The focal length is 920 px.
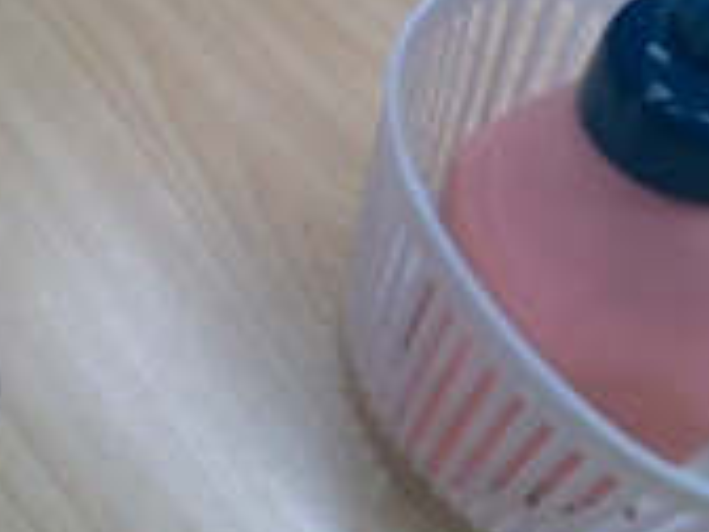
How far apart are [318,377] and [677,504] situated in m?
0.117

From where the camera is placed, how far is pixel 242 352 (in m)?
0.262

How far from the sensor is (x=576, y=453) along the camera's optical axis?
17.0 cm

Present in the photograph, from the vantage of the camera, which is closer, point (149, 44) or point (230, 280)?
point (230, 280)

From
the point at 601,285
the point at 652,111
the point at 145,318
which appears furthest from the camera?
the point at 145,318

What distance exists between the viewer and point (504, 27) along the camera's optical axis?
23.9cm

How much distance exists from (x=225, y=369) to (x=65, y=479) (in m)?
0.051

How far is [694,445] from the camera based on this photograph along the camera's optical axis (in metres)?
0.193

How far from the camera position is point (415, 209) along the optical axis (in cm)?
17.7

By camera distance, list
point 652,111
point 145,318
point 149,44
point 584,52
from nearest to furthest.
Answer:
point 652,111
point 584,52
point 145,318
point 149,44

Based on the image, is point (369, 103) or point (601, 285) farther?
point (369, 103)

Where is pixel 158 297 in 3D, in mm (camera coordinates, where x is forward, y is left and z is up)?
(268, 58, -9)

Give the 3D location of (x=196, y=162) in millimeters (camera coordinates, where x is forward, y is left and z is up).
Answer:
(296, 52, 34)

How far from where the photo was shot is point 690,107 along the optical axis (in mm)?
148

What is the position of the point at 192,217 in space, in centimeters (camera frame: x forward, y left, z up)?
(28.4, 5.1, 1.5)

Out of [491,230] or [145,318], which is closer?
[491,230]

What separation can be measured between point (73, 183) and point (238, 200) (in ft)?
0.173

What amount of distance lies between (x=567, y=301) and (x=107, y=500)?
131 mm

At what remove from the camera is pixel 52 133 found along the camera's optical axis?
296mm

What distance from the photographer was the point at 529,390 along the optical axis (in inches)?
6.52

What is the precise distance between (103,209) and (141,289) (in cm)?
3.2

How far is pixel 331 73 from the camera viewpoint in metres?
0.323

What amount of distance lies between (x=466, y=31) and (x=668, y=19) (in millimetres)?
87
